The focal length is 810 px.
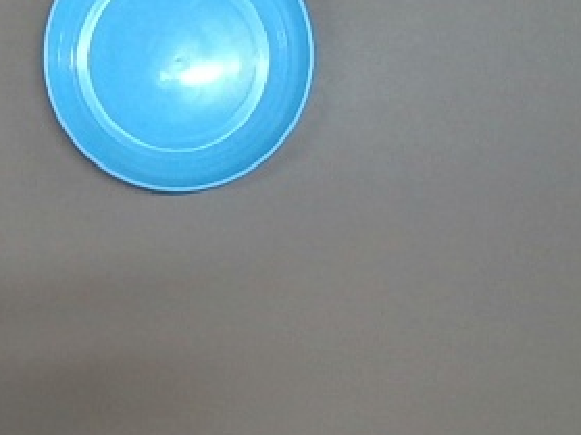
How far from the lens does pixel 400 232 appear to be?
2.081 ft

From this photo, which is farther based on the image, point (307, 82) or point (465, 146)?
point (465, 146)

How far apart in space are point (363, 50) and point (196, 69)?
0.416ft

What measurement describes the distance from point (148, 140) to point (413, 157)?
0.200m

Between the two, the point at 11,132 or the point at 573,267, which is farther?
the point at 573,267

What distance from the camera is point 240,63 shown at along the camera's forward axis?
600 millimetres

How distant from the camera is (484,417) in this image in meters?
0.653

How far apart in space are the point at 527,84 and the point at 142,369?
36.4cm

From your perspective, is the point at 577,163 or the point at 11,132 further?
the point at 577,163

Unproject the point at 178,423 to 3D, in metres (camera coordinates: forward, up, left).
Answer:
(0.624, -0.160, 0.088)

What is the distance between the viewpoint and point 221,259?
61.9 cm

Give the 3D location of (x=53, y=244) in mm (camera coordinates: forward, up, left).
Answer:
(602, -21, 182)

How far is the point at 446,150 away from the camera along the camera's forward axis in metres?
0.634

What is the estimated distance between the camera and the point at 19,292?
23.67 inches

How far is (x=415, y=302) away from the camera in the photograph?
640 millimetres

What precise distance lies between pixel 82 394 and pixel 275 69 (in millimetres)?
289

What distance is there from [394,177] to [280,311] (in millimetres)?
134

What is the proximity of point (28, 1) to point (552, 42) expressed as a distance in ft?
1.302

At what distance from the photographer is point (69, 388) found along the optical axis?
611 millimetres

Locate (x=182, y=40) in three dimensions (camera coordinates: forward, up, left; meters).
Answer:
(0.594, 0.132, 0.081)

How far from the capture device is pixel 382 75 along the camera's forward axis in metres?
0.624
